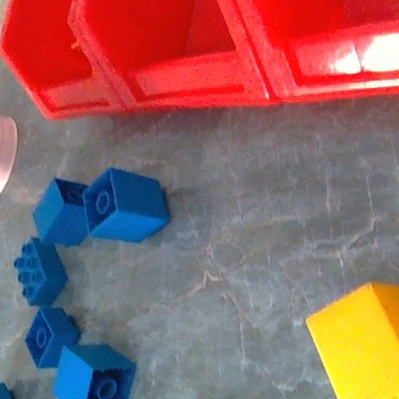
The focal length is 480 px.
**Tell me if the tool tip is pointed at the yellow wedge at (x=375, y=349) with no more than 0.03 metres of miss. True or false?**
false

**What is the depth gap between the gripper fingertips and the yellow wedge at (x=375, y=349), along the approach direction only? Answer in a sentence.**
The fingertips would draw level with the yellow wedge at (x=375, y=349) after a forward move of 5.9 centimetres.

